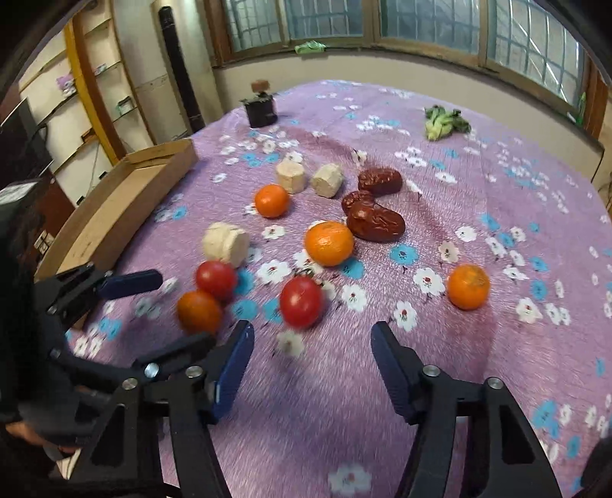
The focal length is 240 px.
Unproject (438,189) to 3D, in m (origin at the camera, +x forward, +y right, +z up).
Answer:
(0.222, 0.138, 0.081)

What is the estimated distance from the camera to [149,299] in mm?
178

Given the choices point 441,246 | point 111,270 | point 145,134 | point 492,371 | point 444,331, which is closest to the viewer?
point 492,371

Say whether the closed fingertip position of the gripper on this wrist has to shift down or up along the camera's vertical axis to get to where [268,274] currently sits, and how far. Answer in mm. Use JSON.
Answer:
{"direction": "up", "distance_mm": 28}

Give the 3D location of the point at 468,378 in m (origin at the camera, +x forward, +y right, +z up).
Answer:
(0.116, 0.103, -0.075)

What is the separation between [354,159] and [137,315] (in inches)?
11.12

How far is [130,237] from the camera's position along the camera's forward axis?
220 millimetres

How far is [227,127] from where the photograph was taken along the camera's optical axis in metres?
0.39

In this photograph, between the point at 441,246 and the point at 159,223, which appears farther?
the point at 159,223

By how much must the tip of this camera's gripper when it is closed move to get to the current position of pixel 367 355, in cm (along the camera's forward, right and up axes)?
(1.0, 3.4, -2.1)

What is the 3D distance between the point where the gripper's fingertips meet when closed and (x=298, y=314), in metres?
0.02

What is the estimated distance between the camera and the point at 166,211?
25.8 centimetres

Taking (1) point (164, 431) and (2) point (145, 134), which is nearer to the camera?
(1) point (164, 431)

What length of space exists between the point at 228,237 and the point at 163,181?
17.5 centimetres

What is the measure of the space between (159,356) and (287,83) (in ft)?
5.72

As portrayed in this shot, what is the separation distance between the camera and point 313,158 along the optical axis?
27.2cm

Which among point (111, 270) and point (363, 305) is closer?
point (363, 305)

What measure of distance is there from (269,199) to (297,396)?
162 mm

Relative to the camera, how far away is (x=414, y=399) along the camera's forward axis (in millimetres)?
66

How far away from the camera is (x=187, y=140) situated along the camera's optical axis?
0.28 m

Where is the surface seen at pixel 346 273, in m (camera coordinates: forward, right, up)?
(0.177, 0.026, -0.007)

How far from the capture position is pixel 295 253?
193 mm

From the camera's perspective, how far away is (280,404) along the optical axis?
0.12 metres

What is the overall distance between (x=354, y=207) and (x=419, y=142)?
0.21 m

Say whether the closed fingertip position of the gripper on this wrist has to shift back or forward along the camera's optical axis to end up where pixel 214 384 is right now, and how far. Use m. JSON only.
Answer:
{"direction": "back", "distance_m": 0.060}

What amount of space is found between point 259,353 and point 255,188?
0.18 meters

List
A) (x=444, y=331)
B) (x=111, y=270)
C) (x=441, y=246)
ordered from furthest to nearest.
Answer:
(x=111, y=270), (x=441, y=246), (x=444, y=331)
